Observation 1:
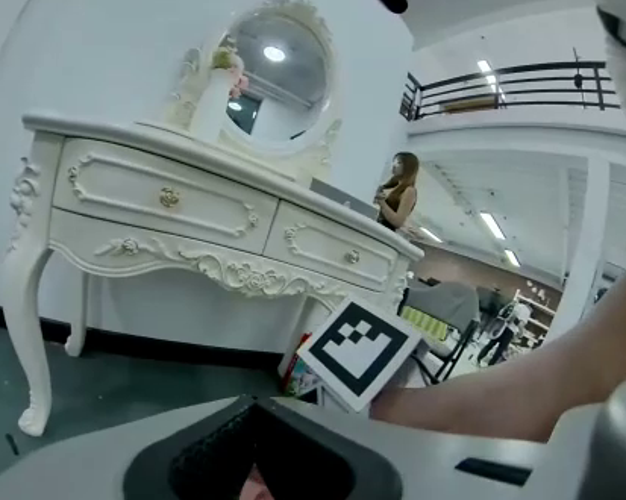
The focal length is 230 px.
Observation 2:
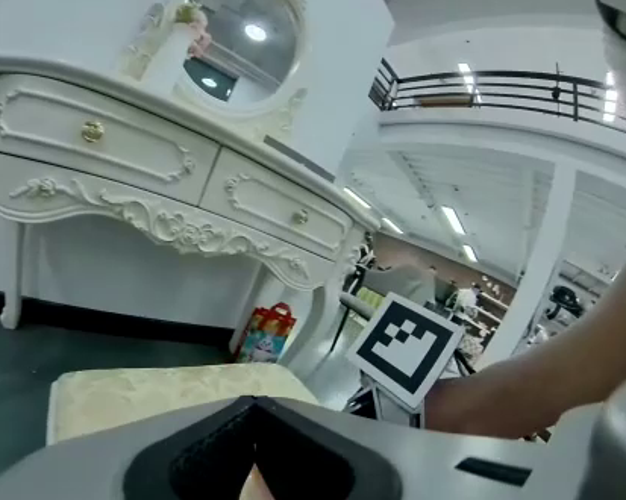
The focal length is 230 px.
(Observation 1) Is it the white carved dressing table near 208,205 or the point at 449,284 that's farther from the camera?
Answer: I'd go with the point at 449,284.
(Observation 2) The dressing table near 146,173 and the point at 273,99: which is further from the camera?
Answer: The farther one is the point at 273,99.
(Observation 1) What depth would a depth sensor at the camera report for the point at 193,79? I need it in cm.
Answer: Approximately 59.2 centimetres.
